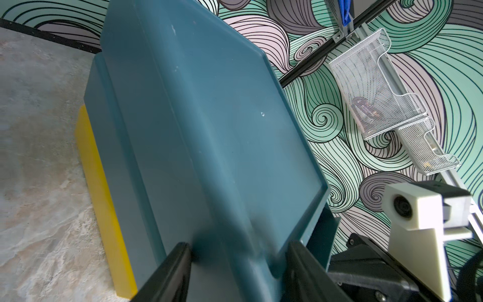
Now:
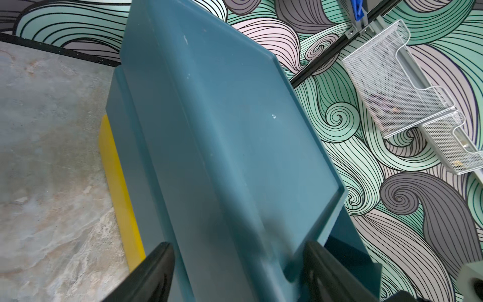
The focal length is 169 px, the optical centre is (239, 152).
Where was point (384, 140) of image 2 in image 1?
[364, 142]
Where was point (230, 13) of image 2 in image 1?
[221, 8]
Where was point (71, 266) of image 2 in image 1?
[45, 265]
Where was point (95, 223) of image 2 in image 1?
[74, 219]
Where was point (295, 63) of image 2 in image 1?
[284, 63]
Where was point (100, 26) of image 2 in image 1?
[79, 8]
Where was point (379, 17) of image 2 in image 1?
[364, 24]
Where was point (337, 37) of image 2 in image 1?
[325, 40]
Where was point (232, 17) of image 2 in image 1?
[223, 11]
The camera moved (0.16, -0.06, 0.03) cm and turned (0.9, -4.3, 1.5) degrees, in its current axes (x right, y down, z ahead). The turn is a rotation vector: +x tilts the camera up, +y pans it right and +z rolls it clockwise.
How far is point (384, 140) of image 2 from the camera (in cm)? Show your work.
Match in image 1: (364, 142)
Lens distortion: small
With the camera's turn undone = (364, 142) rotated by (-0.9, 4.3, -1.5) degrees = (384, 140)
Parallax in x = 384 - 384 = 0 px, too small to triangulate
Estimated depth: about 59.2 cm
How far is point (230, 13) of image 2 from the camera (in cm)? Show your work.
Match in image 1: (221, 8)
Lens distortion: small, but non-square pixels can throw off triangulation
Estimated depth: about 38.6 cm
